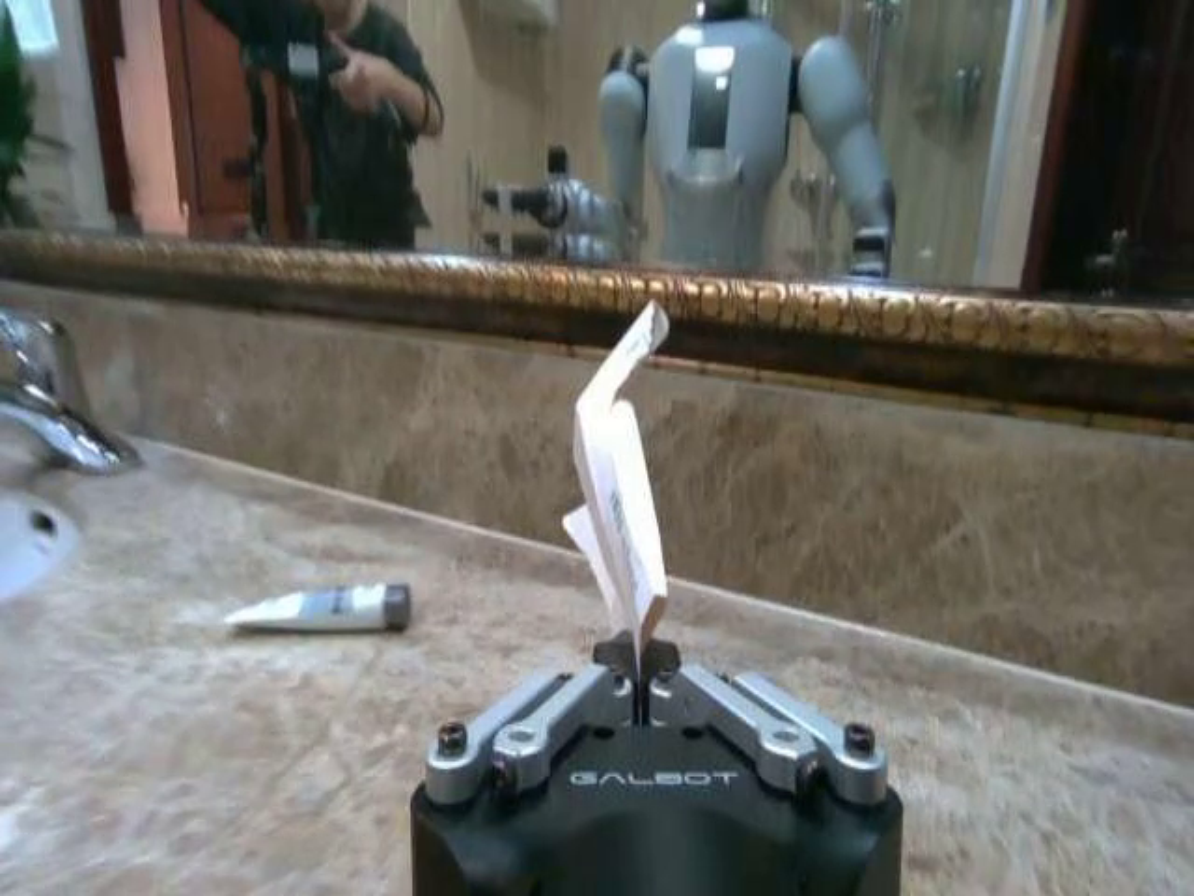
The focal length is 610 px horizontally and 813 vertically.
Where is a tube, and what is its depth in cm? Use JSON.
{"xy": [318, 609], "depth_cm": 39.7}
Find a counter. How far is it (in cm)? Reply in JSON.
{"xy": [224, 747], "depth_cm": 31.5}
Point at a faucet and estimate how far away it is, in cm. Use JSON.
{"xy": [47, 402], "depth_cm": 61.2}
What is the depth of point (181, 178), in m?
2.28
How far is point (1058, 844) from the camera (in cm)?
28.2
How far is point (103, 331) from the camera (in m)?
0.71
